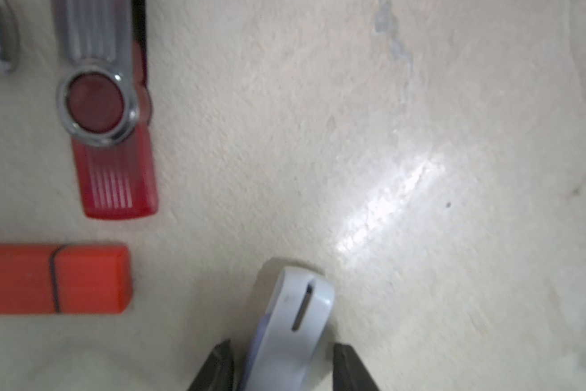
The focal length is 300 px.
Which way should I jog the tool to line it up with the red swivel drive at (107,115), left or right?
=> Left.
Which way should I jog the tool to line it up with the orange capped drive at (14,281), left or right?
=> Left.
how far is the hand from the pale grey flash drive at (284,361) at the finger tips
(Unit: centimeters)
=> About 1.3 cm.
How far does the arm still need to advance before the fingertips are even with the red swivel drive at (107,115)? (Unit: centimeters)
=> About 0.8 cm.
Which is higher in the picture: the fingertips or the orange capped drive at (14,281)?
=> The orange capped drive at (14,281).
